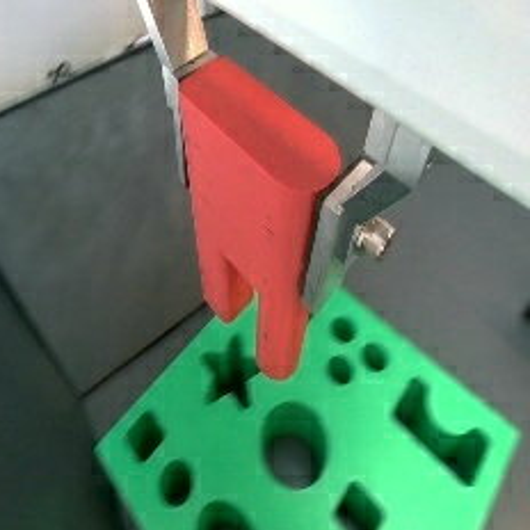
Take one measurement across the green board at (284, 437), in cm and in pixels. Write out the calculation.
True size ~ 31.2 cm
Endpoints: (106, 437), (517, 437)
Apparent size = 517 - 106 = 411 px
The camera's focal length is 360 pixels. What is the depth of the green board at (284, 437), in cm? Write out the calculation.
Depth = focal length * true size / apparent size = 360 * 31.2 / 411 = 27.3 cm
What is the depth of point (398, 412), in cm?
31.2
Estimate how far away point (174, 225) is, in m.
0.384
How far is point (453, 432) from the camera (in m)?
0.266
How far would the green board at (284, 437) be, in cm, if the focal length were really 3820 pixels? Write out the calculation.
Depth = focal length * true size / apparent size = 3820 * 31.2 / 411 = 290.0 cm
